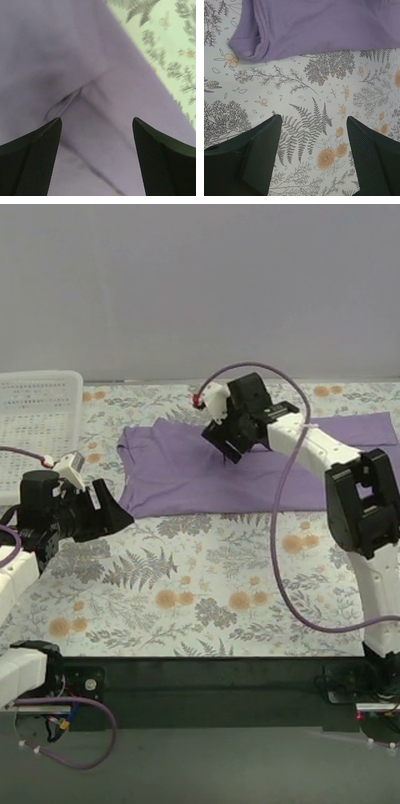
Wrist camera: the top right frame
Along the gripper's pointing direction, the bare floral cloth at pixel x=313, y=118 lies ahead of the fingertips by 70 mm.
